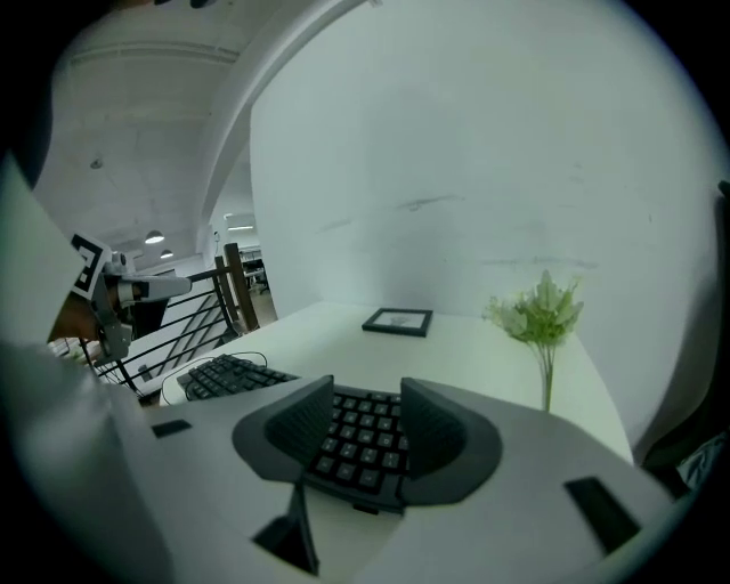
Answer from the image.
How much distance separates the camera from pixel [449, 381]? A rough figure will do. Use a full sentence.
The depth of pixel [449, 381] is 224 mm.

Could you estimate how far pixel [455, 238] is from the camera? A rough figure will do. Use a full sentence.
Pixel [455, 238] appears at a camera distance of 366 mm.

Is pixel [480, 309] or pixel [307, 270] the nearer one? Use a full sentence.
Between pixel [307, 270] and pixel [480, 309], the nearer to the camera turns out to be pixel [480, 309].

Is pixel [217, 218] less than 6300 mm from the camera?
yes

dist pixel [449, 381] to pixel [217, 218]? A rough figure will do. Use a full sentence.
Pixel [449, 381] and pixel [217, 218] are 5086 mm apart.

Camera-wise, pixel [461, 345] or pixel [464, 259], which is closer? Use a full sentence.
Of pixel [464, 259] and pixel [461, 345], the one nearer the lens is pixel [461, 345].

